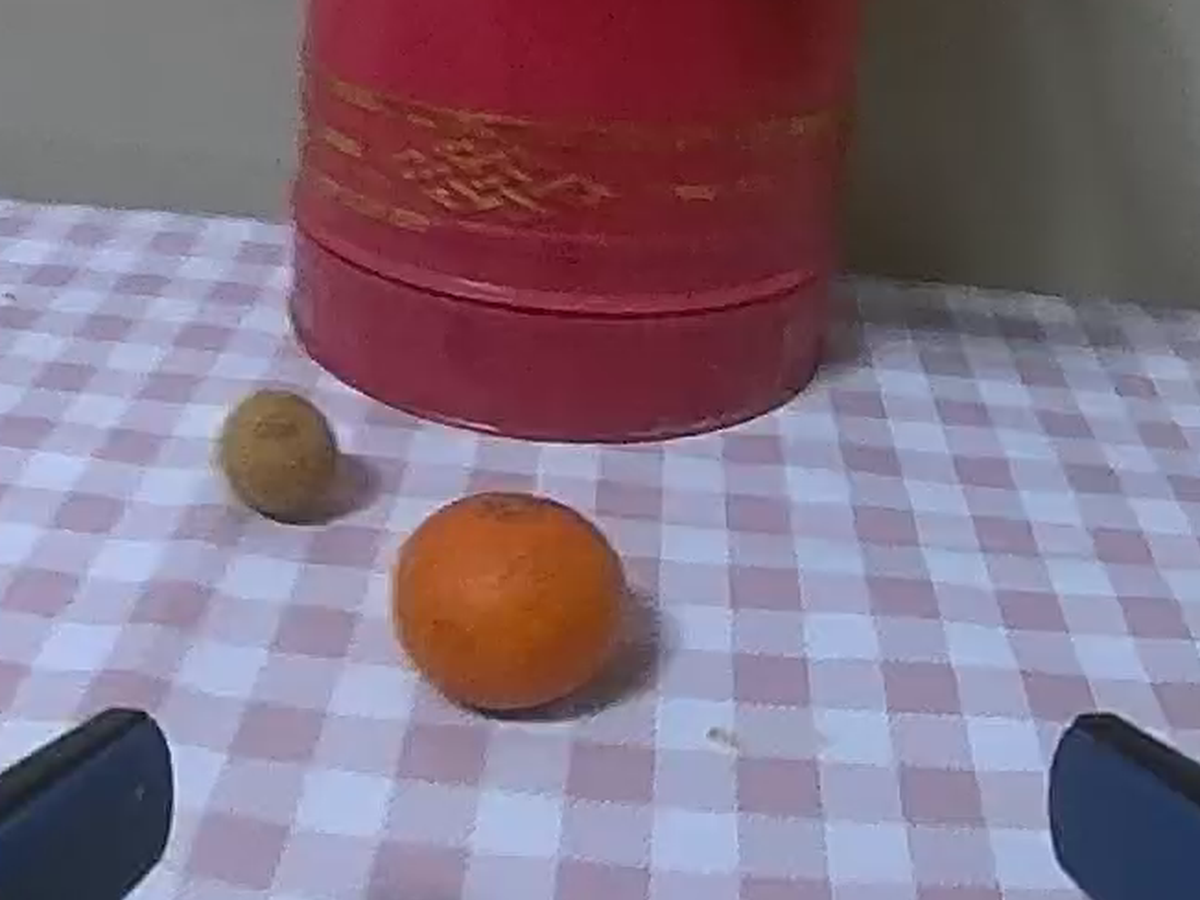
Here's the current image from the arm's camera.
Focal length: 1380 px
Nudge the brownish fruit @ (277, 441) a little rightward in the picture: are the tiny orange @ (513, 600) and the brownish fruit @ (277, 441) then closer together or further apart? closer together
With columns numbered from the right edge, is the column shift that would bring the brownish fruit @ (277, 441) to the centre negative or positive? negative
